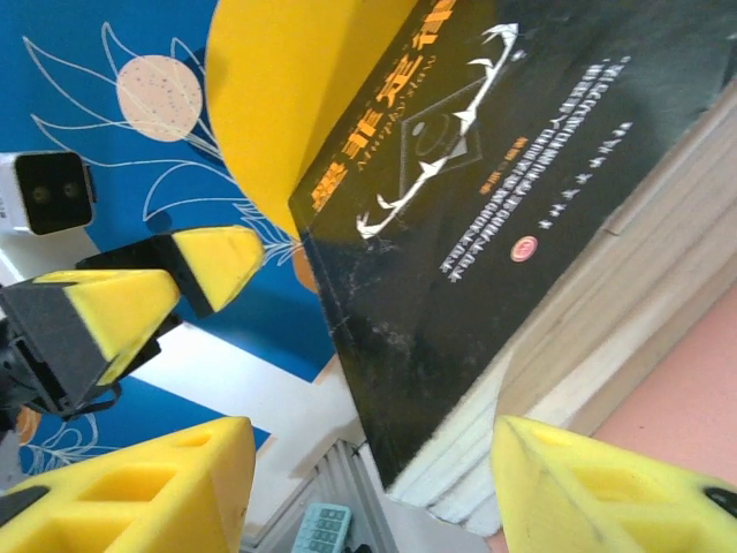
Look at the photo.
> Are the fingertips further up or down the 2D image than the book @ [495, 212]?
down
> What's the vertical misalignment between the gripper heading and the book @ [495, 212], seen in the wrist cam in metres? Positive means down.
-0.027
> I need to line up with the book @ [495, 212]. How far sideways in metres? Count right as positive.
0.038
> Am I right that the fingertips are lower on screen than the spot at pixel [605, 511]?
no
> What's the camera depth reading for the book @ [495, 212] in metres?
0.139
